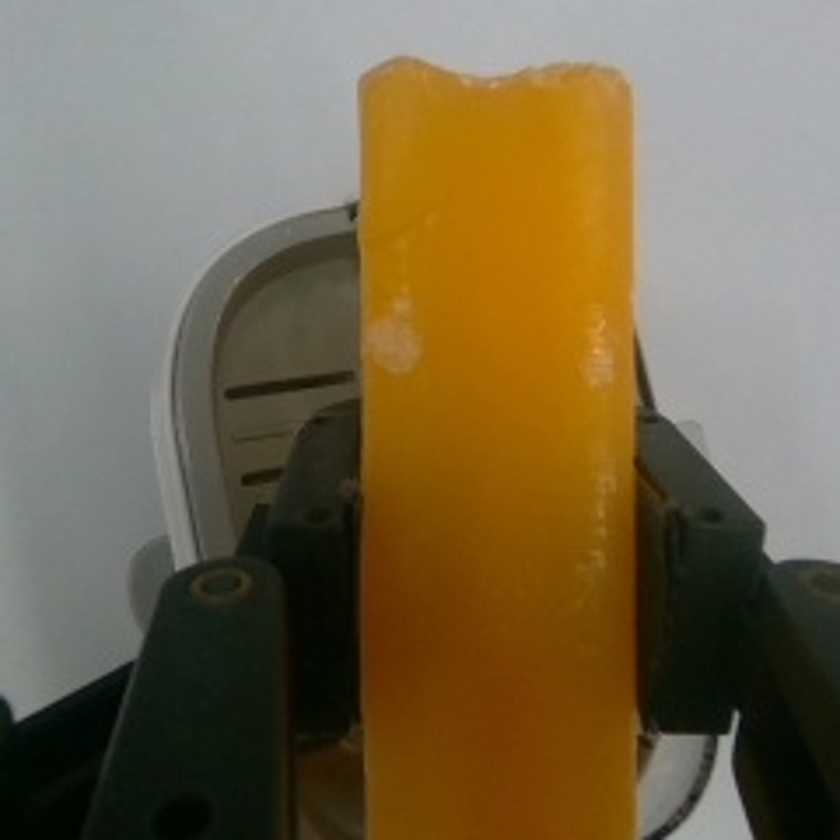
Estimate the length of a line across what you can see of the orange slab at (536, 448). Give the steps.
Physical size ≈ 2.9 cm
Edge pixels: (363, 450), (636, 448)
Size in pixels = √((636 − 363)² + (450 − 448)²) = 273 px
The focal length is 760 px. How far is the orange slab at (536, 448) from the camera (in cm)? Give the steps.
Distance from the camera = focal length × physical size / size in pixels = 760 × 2.9 / 273 = 8.1 cm
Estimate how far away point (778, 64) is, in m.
0.200
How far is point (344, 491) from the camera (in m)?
0.083
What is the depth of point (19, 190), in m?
0.186
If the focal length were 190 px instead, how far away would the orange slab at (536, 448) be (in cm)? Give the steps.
Distance from the camera = focal length × physical size / size in pixels = 190 × 2.9 / 273 = 2.0 cm
